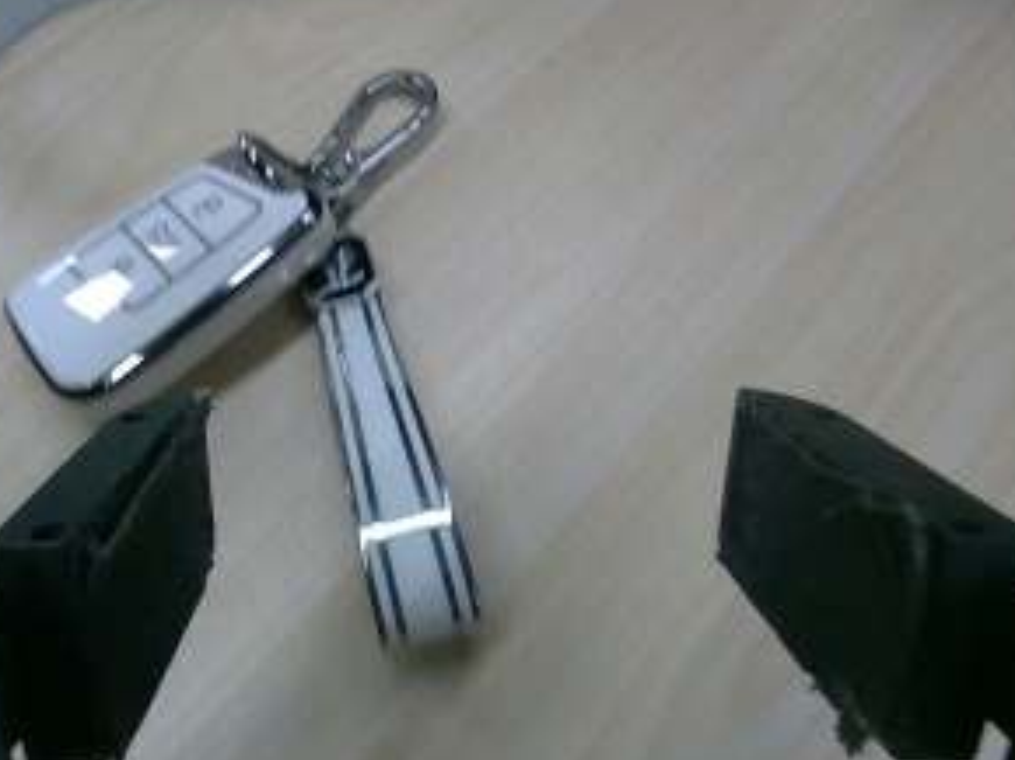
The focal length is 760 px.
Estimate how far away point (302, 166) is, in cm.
18.5
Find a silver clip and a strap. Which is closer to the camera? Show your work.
Silver clip: at (376, 120), depth ≈ 19.6 cm
Strap: at (390, 471), depth ≈ 13.6 cm
Compare the depths: 13.6 < 19.6
Closer: strap
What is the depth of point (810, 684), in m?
0.136
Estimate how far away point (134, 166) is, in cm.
19.1
